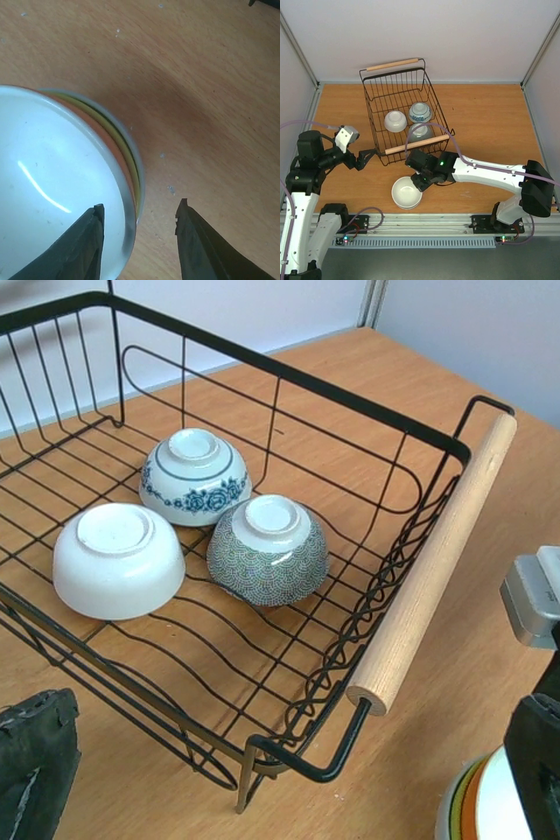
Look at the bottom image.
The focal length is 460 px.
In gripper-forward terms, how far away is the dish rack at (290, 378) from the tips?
about 38.6 centimeters

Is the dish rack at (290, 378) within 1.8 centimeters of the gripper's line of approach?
no

